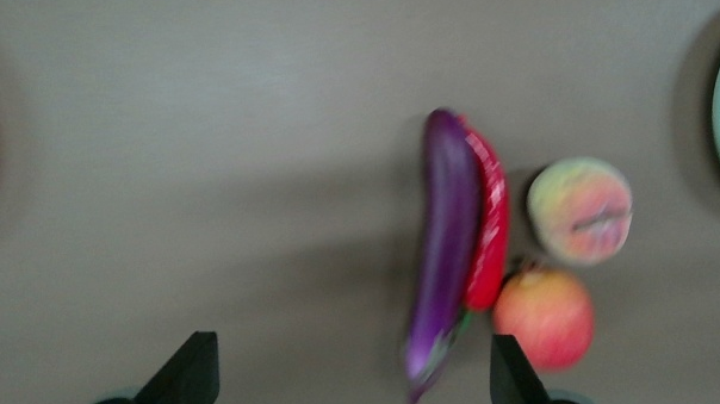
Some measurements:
In the wrist camera view, aligning the jaws with the peach near <578, 198> takes a move of 15.8cm right and 2.3cm up.
Looking through the camera, the eggplant near <451, 172> is about 35.3cm away.
The remaining forward travel before the fingers are even with the peach near <578, 198> is 19.0cm.
Measured sideways from the fingers, the position of the eggplant near <451, 172> is 6.0cm right.
In the eye-in-hand camera, the up/down gap between the gripper's aim and the eggplant near <451, 172> is 4.3cm up.
